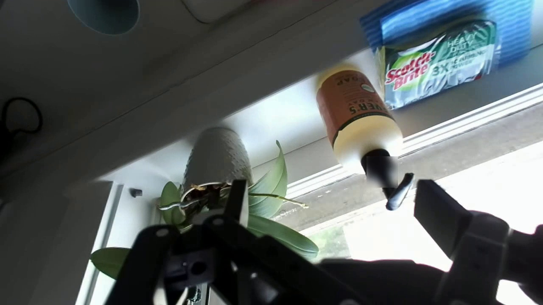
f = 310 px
The picture puts the sponge pack at pixel (440,63) at a depth of 0.35 m.
The nearer to the camera, of the point at (13,251) and the point at (485,104), is the point at (485,104).
The distance from the sponge pack at pixel (440,63) to the point at (13,251) is 0.64 m.
Between the point at (232,96) and the point at (15,230), the one lying at greater depth is the point at (15,230).
The segment joining the point at (111,220) and the point at (214,126) has a length of 0.19 m.
The real-world distance between the point at (485,104) and the point at (15,230) is approximately 0.71 m.
Looking through the camera, the point at (111,220) is about 0.43 m away.
